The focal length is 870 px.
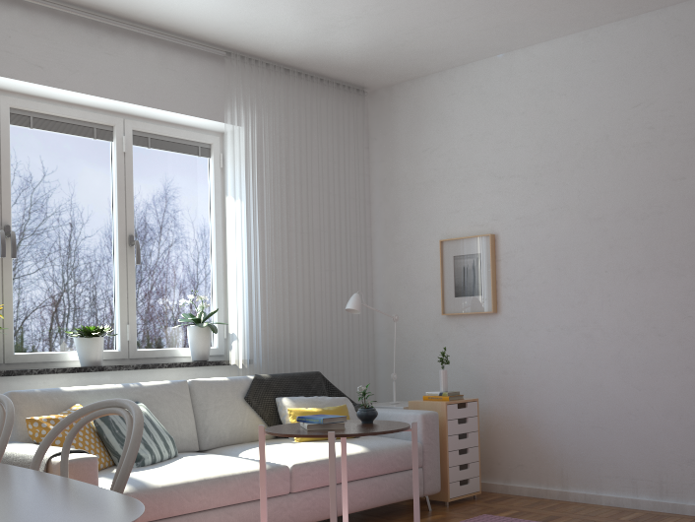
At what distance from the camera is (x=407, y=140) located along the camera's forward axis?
6399 mm

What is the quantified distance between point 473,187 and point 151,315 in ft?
7.53

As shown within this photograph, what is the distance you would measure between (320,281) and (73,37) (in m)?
2.19

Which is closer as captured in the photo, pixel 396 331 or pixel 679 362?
pixel 679 362

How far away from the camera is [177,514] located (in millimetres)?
3824

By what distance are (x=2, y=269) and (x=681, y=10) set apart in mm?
4045

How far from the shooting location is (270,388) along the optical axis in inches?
207

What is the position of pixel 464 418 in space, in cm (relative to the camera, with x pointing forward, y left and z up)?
(560, -76, -102)

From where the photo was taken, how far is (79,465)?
3508mm

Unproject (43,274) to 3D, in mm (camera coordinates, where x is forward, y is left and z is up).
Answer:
(4970, 1703, -78)

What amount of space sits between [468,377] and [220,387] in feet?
5.88

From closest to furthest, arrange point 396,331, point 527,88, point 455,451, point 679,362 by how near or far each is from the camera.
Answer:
point 679,362 → point 455,451 → point 527,88 → point 396,331

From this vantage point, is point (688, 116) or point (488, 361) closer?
point (688, 116)

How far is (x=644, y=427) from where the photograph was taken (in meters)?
5.01

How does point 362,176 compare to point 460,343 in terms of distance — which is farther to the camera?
point 362,176

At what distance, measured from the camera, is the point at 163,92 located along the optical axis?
17.6 feet

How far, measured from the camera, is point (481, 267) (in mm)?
5826

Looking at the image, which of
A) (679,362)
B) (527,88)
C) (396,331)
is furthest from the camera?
(396,331)

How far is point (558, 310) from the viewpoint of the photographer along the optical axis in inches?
215

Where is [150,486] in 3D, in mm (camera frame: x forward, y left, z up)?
(3764, 857, -977)

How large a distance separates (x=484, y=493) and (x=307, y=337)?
1582 millimetres

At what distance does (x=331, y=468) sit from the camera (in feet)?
10.9

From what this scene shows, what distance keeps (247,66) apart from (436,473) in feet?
9.29
